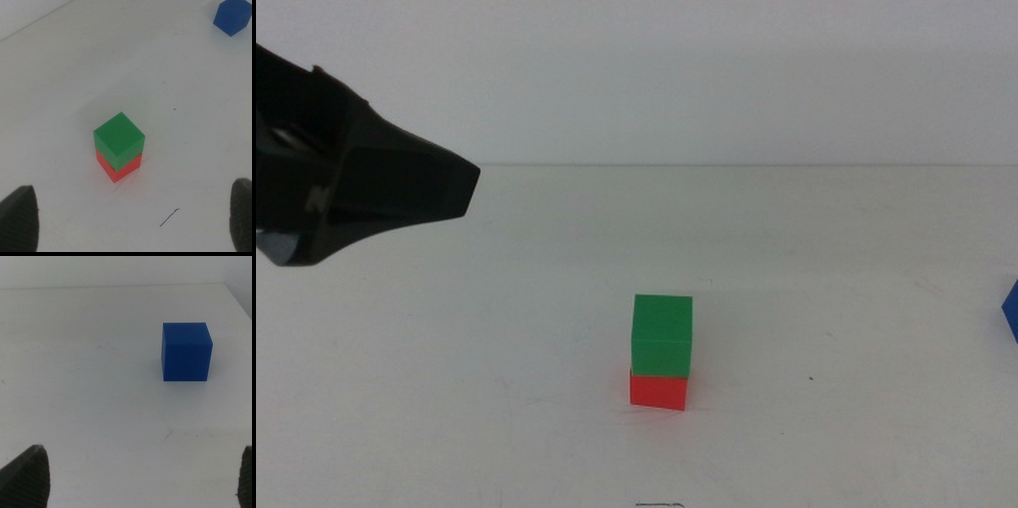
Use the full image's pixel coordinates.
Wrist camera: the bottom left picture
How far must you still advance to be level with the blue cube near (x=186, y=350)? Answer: ~24 cm
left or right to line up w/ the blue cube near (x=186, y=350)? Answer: right
